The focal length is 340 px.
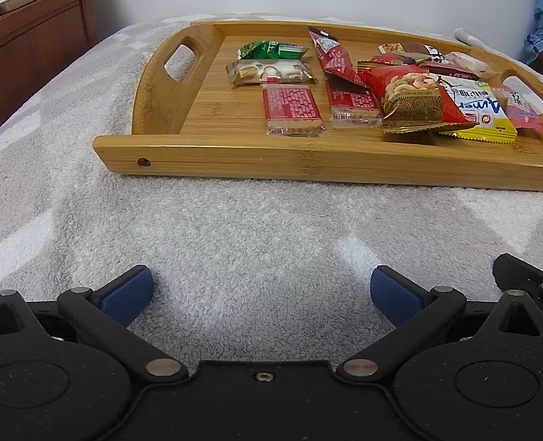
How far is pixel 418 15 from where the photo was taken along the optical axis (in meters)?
0.557

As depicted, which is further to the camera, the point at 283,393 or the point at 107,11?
the point at 107,11

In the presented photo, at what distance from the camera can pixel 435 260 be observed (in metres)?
0.162

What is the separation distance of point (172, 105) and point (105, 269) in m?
0.121

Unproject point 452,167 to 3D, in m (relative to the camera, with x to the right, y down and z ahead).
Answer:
(0.105, -0.029, 0.174)

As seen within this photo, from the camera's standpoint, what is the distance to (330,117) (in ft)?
0.720

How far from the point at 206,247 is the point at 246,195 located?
39 millimetres

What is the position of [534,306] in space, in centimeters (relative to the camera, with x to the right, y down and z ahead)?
(7.6, 2.7, 7.4)

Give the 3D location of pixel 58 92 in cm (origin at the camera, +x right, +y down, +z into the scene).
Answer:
(-24.2, -14.1, 30.6)

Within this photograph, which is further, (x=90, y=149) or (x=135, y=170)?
(x=90, y=149)

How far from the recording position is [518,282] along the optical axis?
12.9 cm

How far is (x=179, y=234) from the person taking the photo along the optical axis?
17.0 cm

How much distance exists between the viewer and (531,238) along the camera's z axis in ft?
0.551

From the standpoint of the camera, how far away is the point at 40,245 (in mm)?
162

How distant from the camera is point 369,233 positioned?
17.3cm

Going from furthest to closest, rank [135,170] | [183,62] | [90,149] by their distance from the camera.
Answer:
1. [183,62]
2. [90,149]
3. [135,170]

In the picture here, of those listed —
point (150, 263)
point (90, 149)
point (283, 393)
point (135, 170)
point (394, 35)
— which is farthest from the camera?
point (394, 35)

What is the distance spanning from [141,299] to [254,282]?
0.051m

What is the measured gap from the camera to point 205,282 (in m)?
0.153

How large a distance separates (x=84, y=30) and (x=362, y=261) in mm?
614

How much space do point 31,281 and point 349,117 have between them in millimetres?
219

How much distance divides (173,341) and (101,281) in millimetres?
50

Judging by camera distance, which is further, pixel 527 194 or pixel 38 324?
pixel 527 194
